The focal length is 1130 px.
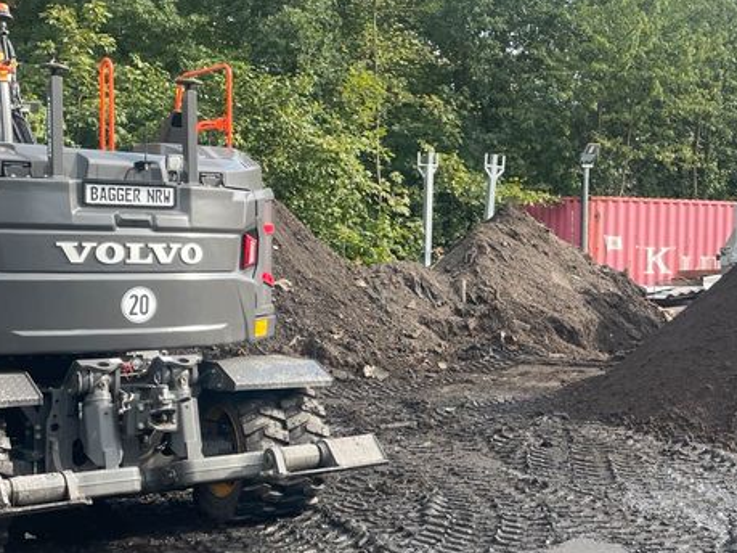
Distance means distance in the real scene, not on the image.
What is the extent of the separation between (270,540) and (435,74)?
2287 cm

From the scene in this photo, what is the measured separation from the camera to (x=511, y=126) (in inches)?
1134

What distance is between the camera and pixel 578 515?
22.6 ft

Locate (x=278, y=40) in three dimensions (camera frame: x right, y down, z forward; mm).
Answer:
(-1722, -4577, 22521)

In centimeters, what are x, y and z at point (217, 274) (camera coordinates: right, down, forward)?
(-81, -1, 629)

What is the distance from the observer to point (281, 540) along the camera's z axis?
6.50 meters

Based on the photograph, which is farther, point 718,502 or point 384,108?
point 384,108

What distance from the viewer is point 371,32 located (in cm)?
2563

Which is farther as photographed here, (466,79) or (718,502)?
(466,79)

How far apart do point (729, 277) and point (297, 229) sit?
6556mm

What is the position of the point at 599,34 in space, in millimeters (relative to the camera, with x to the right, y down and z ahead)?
(5836, -6092, 28407)

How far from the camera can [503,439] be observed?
922 cm

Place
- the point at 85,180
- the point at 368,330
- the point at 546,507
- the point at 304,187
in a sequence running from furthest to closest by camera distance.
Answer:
the point at 304,187
the point at 368,330
the point at 546,507
the point at 85,180

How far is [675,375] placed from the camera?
9922 millimetres

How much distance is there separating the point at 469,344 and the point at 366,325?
4.91 feet

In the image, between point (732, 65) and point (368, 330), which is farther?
point (732, 65)

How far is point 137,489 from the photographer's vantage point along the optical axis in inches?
227

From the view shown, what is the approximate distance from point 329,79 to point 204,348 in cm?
1703

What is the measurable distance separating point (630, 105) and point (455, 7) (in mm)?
5091

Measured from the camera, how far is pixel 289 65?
2284 centimetres

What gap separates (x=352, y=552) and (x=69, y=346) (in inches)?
72.7

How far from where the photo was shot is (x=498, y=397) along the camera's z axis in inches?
465

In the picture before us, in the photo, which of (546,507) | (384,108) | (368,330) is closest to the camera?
(546,507)
